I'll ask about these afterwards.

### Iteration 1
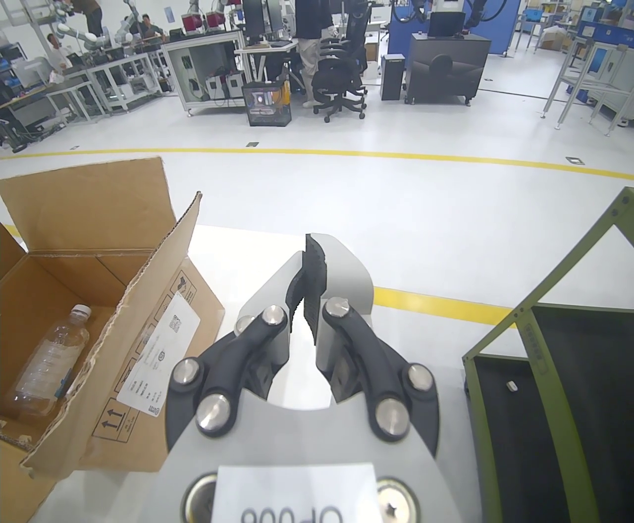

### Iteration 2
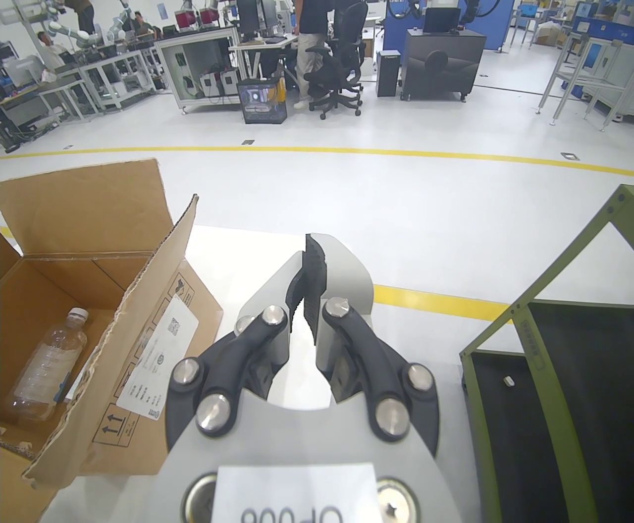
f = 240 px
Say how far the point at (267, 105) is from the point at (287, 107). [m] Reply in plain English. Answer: roughly 0.48 m
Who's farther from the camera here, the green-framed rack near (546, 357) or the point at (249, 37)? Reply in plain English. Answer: My answer is the point at (249, 37).
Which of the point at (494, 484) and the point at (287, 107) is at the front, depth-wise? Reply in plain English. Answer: Going with the point at (494, 484).
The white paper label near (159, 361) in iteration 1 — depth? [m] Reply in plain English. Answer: 0.27 m from the camera.
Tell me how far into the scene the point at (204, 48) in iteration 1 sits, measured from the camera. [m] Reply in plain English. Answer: Maybe 3.00 m.
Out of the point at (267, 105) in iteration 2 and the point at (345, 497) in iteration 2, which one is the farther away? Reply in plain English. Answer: It would be the point at (267, 105) in iteration 2.
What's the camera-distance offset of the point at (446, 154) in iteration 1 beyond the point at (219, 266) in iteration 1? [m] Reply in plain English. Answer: Close to 1.50 m.
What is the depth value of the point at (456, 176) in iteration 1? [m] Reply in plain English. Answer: The point at (456, 176) in iteration 1 sits about 1.77 m away.
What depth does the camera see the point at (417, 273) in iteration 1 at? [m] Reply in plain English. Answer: I'd estimate 1.21 m.
